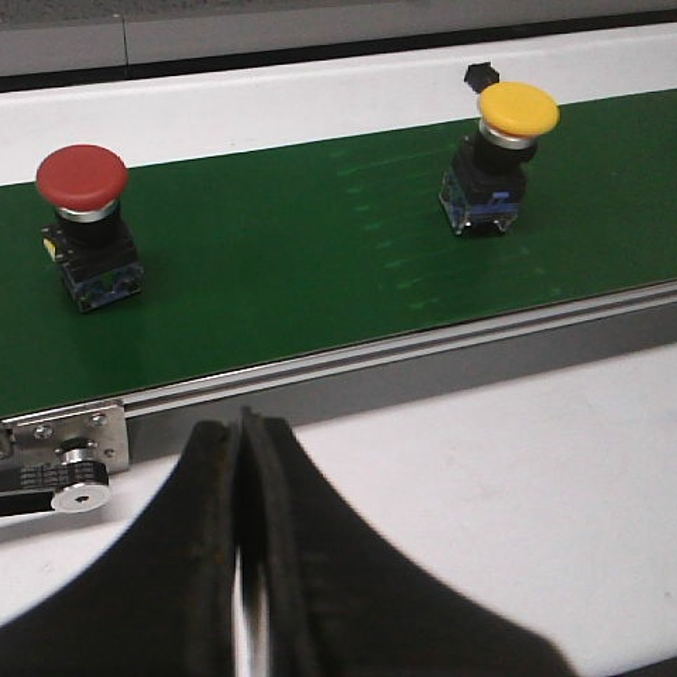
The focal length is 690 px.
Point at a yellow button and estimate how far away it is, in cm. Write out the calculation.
Pixel: (515, 109)
Edges: (480, 109), (557, 109)
Span in the image = 557 - 480 = 77 px
Physical span ≈ 3.6 cm
Depth = focal length · physical span / span in the image = 690 · 3.6 / 77 = 32.3 cm
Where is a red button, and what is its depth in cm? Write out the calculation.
Pixel: (81, 177)
Edges: (37, 178), (126, 178)
Span in the image = 126 - 37 = 89 px
Physical span ≈ 3.6 cm
Depth = focal length · physical span / span in the image = 690 · 3.6 / 89 = 27.9 cm
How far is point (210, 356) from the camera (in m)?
0.33
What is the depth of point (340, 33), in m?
0.59
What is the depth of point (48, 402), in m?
0.31
